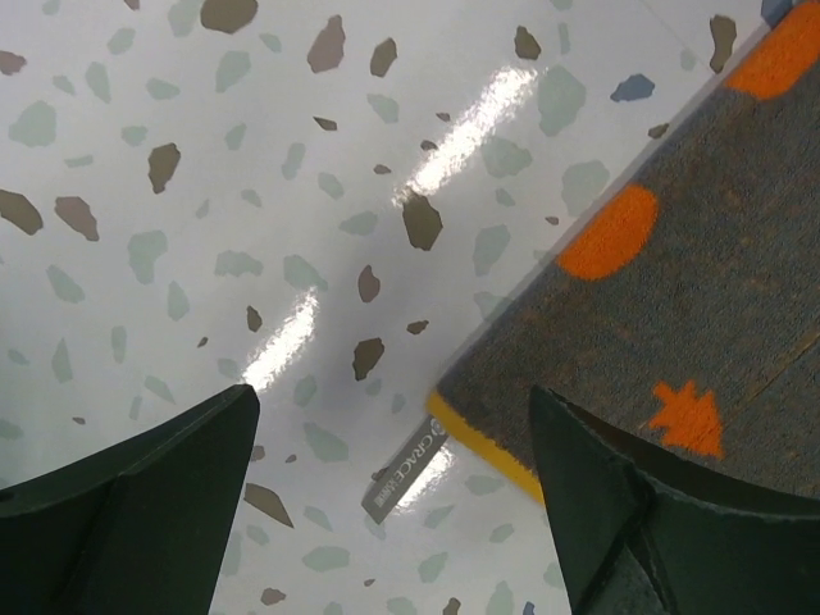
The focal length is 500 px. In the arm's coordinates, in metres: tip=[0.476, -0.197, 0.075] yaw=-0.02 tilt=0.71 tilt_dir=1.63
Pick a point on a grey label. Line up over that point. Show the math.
Grey label: at (408, 464)
Going straight down, the gripper lands at: (405, 354)
Offset right in the image ≈ 0.001 m
Offset up in the image ≈ -0.048 m
Image right, in the arm's axes = (cos(yaw), sin(yaw)) = (cos(-0.02), sin(-0.02)) = (1.000, -0.020)
Image up, in the arm's axes = (-sin(yaw), cos(yaw)) = (0.020, 1.000)
Move = offset right × image right + offset up × image up = 0.001 × (1.000, -0.020) + (-0.048) × (0.020, 1.000) = (0.000, -0.048) m
Goal = tip + move = (0.476, -0.197) + (0.000, -0.048) = (0.476, -0.245) m
Length of the move = √(0.000² + (-0.048)²) = 0.048 m
Lined up before moving (within 0.02 m)? 0.048 ≥ 0.02, so no
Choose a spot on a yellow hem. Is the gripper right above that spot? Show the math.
Yellow hem: at (440, 409)
Going straight down, the gripper lands at: (405, 354)
Offset right in the image ≈ 0.014 m
Offset up in the image ≈ -0.022 m
Image right, in the arm's axes = (cos(yaw), sin(yaw)) = (cos(-0.02), sin(-0.02)) = (1.000, -0.020)
Image up, in the arm's axes = (-sin(yaw), cos(yaw)) = (0.020, 1.000)
Move = offset right × image right + offset up × image up = 0.014 × (1.000, -0.020) + (-0.022) × (0.020, 1.000) = (0.014, -0.022) m
Goal = tip + move = (0.476, -0.197) + (0.014, -0.022) = (0.490, -0.219) m
Length of the move = √(0.014² + (-0.022)²) = 0.026 m
Lined up (within 0.02 m)? 0.026 ≥ 0.02, so no
